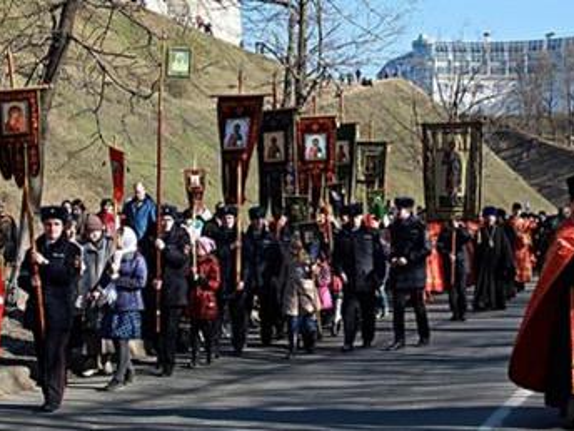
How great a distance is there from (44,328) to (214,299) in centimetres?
396

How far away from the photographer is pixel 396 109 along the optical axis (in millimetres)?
79474

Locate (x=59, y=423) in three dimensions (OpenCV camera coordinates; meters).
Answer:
(-1.86, 1.70, 12.81)

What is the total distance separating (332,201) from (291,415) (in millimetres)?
15471

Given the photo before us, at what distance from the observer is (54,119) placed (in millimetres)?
48388

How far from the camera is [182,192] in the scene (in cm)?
4884

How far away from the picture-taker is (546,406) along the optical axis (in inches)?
486

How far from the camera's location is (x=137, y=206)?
62.7 ft

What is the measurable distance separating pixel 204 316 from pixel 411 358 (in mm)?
2520

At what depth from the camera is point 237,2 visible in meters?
27.6

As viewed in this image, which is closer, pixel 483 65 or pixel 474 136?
pixel 474 136

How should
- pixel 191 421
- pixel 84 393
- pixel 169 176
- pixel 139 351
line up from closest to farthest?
pixel 191 421, pixel 84 393, pixel 139 351, pixel 169 176

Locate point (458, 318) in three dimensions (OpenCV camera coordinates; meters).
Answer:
(2.74, 1.65, 24.89)

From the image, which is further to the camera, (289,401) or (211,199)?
(211,199)

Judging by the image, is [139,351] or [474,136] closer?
[139,351]

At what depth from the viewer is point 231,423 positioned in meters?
12.4

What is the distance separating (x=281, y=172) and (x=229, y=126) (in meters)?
4.62

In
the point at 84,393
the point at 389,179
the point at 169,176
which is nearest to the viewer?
the point at 84,393

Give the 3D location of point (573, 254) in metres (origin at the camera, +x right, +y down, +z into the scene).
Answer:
(2.08, 0.28, 11.24)

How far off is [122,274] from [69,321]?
1655mm

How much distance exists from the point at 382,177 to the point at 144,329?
16.4 m

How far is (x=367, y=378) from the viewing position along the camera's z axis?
52.0 ft

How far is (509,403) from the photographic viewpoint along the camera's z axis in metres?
13.0
